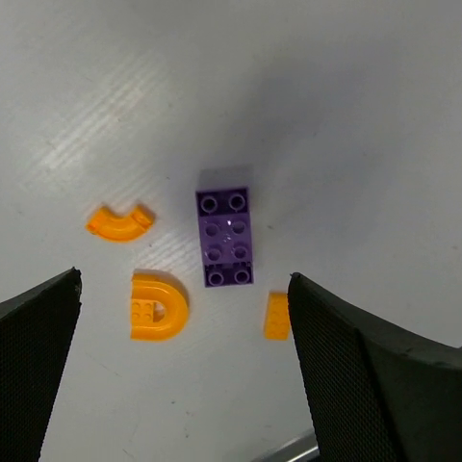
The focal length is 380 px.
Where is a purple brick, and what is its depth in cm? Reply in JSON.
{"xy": [223, 214], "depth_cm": 22.6}
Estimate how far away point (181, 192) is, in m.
0.24
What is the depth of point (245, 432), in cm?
30.6
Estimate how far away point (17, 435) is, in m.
0.10
